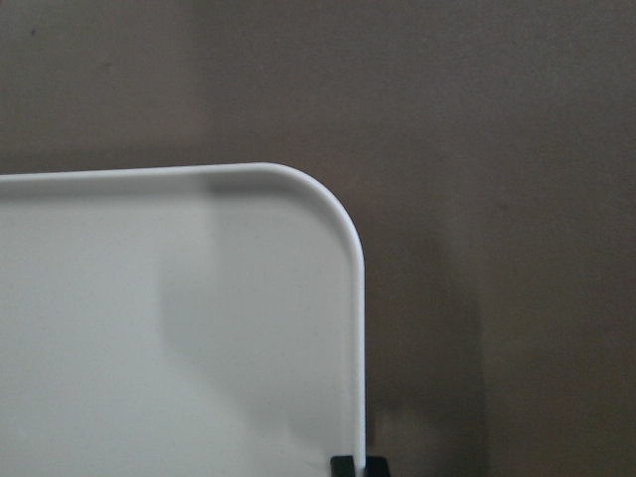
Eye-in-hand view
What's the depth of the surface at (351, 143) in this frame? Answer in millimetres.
166 millimetres
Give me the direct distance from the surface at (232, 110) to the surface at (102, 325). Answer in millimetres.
101 millimetres
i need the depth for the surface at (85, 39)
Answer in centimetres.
19.3 centimetres
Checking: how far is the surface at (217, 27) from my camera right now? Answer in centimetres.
17.6 centimetres
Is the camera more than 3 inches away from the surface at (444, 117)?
yes
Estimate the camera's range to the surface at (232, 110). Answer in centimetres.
17.8 centimetres
